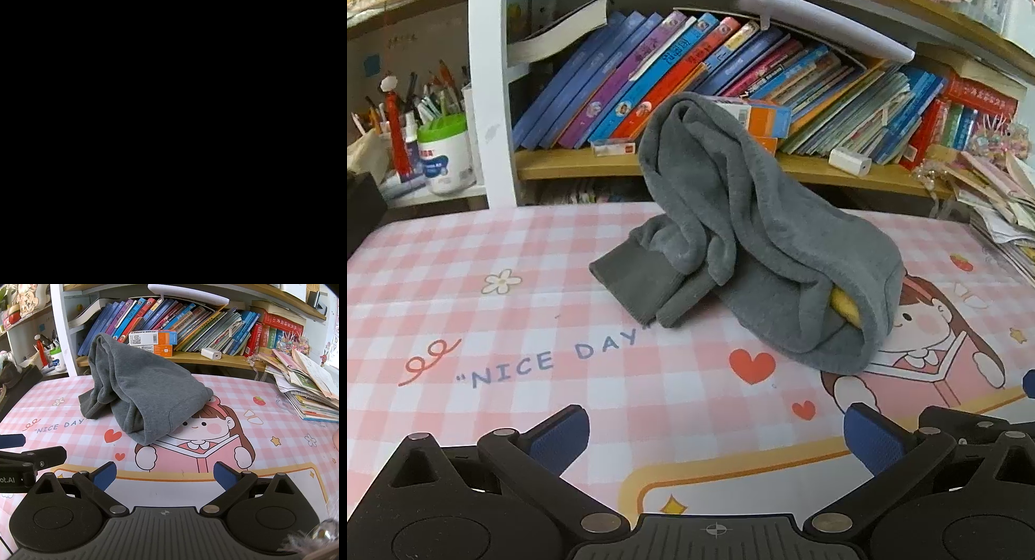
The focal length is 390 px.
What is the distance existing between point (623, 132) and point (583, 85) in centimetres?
8.6

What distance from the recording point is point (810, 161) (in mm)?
538

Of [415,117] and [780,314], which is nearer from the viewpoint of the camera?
[780,314]

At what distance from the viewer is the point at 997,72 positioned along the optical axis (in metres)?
0.467

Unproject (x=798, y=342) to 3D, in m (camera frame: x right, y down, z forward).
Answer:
(0.077, 0.044, 0.271)

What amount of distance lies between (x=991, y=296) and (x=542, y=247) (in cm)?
52.1

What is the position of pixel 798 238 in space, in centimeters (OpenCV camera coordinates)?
(7.6, -3.0, 27.3)

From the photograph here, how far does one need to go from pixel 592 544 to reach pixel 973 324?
42.0cm

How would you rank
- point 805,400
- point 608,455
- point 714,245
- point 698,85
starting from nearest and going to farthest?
point 608,455
point 805,400
point 714,245
point 698,85

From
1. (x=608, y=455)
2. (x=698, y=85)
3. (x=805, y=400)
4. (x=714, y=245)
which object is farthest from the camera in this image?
(x=698, y=85)

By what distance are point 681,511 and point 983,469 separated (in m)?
0.170

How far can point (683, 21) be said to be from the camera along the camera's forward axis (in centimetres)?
42.4

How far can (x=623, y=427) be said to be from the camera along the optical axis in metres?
0.230

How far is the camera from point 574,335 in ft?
0.951

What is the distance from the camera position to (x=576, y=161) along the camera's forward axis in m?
0.472

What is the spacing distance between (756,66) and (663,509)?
0.510m

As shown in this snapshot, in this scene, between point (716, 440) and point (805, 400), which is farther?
point (805, 400)

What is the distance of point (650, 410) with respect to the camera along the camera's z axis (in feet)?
0.792

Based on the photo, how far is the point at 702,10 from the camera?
0.419m

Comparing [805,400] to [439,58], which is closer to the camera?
[805,400]

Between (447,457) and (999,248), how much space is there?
68.0 centimetres

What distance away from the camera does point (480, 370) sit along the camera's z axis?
253mm

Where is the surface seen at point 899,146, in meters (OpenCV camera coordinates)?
(0.341, -0.230, 0.564)
